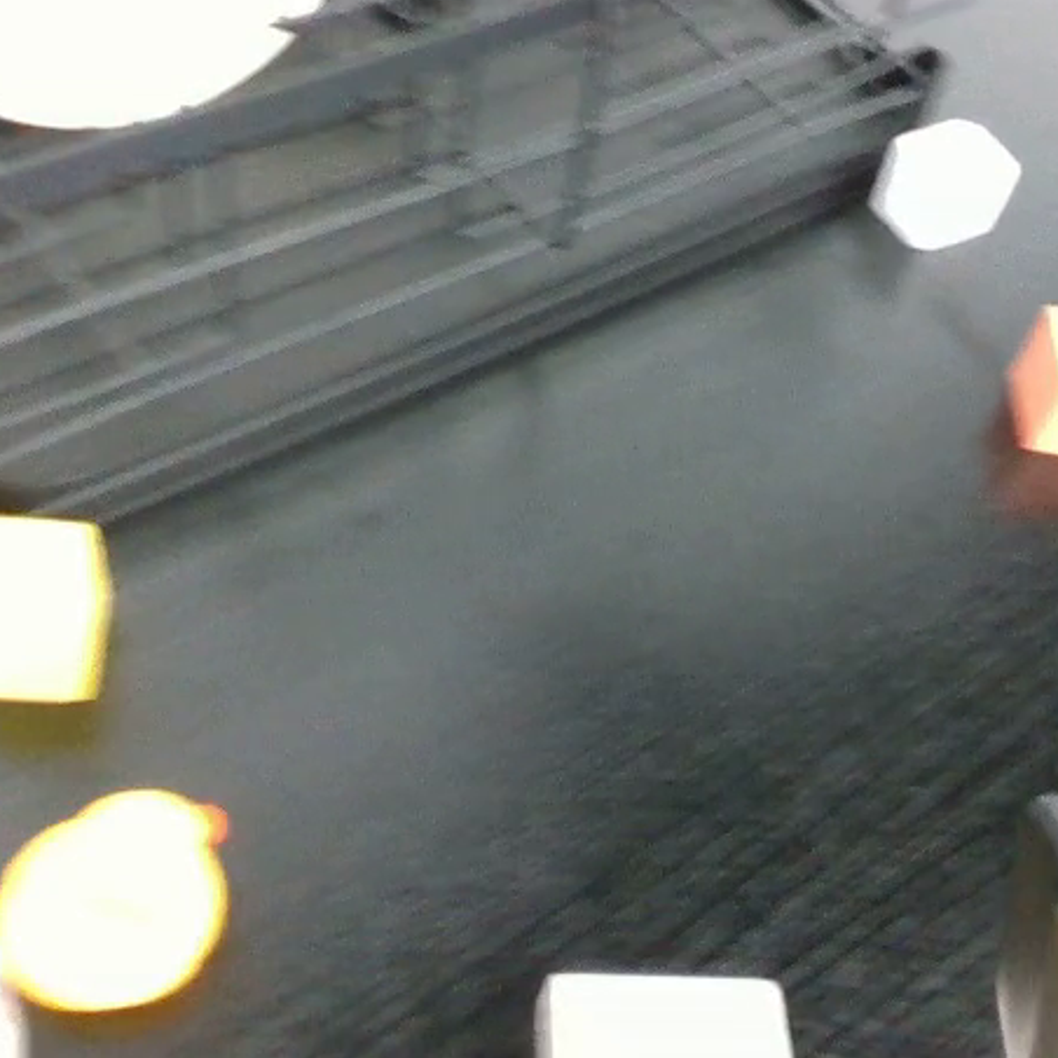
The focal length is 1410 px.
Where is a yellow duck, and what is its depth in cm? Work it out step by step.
Position in the image: (106, 911)
Edge pixels: (106, 797), (106, 1010)
Apparent span = 1010 − 797 = 213 px
Physical span ≈ 5.1 cm
Distance from the camera = focal length × physical span / apparent span = 1410 × 5.1 / 213 = 33.8 cm
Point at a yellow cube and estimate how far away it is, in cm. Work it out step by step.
Position in the image: (8, 607)
Edge pixels: (2, 699), (14, 519)
Apparent span = √((14 − 2)² + (699 − 519)²) = 180 px
Physical span ≈ 5.0 cm
Distance from the camera = focal length × physical span / apparent span = 1410 × 5.0 / 180 = 39.2 cm
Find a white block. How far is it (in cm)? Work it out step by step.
Position in the image: (612, 1028)
Edge pixels: (537, 1029), (787, 1029)
Apparent span = 787 − 537 = 250 px
Physical span ≈ 6.0 cm
Distance from the camera = focal length × physical span / apparent span = 1410 × 6.0 / 250 = 33.8 cm
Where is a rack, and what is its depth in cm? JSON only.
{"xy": [92, 324], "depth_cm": 45.2}
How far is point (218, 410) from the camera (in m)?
0.437
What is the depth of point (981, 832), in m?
0.411
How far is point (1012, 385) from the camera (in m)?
0.527
